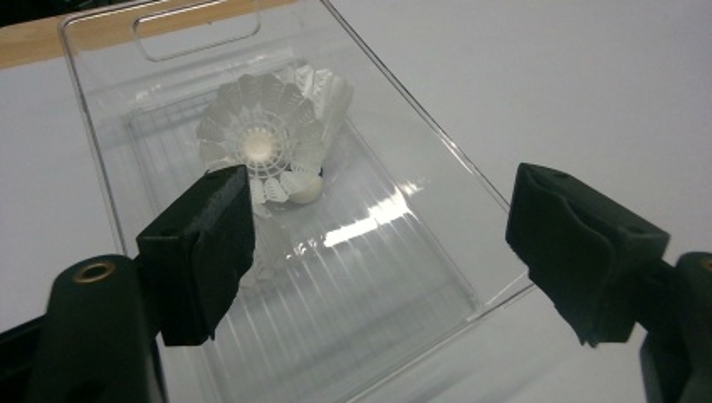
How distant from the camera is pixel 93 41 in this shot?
1.057 feet

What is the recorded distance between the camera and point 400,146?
0.28 metres

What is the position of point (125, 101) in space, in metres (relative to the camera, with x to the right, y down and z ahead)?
(-0.184, -0.080, 0.287)

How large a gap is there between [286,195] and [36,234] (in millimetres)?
159

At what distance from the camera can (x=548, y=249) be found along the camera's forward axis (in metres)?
0.09

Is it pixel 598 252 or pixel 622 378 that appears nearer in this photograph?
pixel 598 252

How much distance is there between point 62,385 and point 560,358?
0.23 m

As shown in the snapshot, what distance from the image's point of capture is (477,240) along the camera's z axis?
0.791ft

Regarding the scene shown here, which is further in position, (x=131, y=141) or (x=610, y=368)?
(x=131, y=141)

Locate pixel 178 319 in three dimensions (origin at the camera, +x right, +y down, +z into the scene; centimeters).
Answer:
(-3.6, 2.4, 7.4)

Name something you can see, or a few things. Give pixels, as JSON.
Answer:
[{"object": "clear ribbed plastic tray", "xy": [403, 277]}]

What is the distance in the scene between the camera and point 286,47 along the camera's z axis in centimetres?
33.4

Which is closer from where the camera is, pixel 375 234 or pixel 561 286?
pixel 561 286

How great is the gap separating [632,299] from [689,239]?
0.25 metres

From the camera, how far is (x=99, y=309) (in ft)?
0.20

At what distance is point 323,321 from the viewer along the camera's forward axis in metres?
0.21

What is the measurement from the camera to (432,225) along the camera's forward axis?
245mm

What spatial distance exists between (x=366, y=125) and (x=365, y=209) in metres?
0.08
